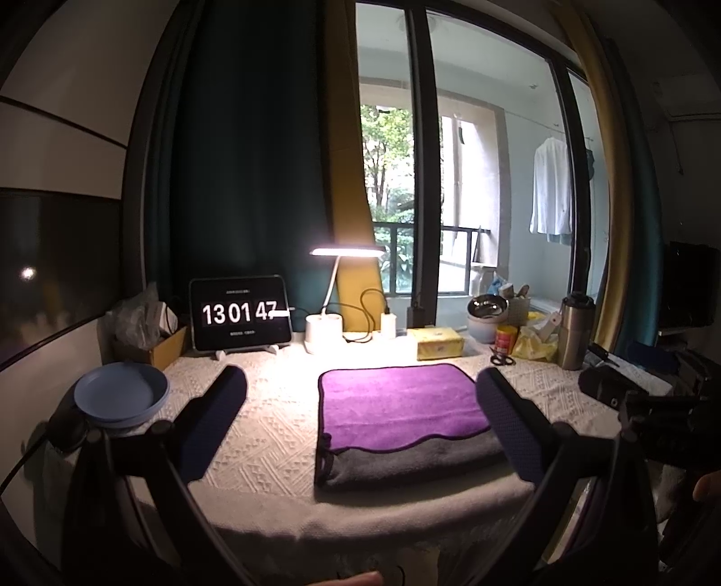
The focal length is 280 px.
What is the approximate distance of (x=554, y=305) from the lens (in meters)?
2.13

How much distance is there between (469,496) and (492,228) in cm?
263.5

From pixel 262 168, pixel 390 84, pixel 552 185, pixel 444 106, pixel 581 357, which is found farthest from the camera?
pixel 444 106

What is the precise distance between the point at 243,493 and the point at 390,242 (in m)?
2.47

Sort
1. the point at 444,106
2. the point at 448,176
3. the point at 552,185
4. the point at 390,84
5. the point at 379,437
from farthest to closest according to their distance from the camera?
the point at 448,176
the point at 444,106
the point at 390,84
the point at 552,185
the point at 379,437

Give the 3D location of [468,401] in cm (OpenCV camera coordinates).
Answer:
(19.6, 19.5, 42.9)

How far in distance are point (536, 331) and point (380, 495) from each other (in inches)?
21.88

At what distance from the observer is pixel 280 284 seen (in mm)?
705

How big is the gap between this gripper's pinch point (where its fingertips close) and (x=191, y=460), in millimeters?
87

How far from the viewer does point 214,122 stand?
556mm

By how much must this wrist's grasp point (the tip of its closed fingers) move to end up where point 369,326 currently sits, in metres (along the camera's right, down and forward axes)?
(0.033, 0.062, 0.624)

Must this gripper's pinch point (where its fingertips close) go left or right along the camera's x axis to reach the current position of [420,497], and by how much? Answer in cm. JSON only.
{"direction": "right", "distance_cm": 7.1}

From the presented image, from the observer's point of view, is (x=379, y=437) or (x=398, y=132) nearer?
(x=379, y=437)

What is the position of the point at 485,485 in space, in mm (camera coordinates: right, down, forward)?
(153, 232, 242)

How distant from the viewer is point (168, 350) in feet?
1.58

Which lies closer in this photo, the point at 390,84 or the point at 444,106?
the point at 390,84

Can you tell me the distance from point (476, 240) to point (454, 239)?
23.7 cm

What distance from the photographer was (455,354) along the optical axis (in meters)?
0.62

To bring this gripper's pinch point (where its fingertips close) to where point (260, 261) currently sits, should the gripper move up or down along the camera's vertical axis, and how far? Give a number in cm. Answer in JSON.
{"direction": "up", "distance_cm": 11.4}

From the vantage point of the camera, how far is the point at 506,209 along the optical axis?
90.17 inches

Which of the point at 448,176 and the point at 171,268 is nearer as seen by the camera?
the point at 171,268

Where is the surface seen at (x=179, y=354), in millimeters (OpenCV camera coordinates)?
(-417, 150, 536)

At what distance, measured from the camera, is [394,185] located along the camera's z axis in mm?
2396

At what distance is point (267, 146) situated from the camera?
2.012 ft

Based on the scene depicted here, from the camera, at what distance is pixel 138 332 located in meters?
0.41

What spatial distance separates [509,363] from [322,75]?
33.72 inches

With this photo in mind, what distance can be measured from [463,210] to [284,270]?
2490mm
